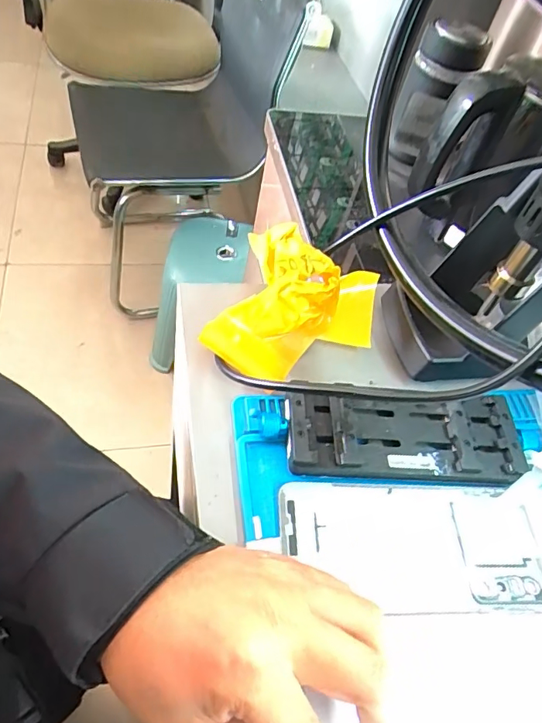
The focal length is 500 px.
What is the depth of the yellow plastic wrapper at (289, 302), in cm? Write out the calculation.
Opposite edges: (298, 227), (228, 367)
Actual size ≈ 11.0 cm
Apparent size = √((298 − 228)² + (367 − 227)²) = 157 px
Distance from the camera = focal length × actual size ÷ apparent size = 500 × 11.0 ÷ 157 = 35.0 cm
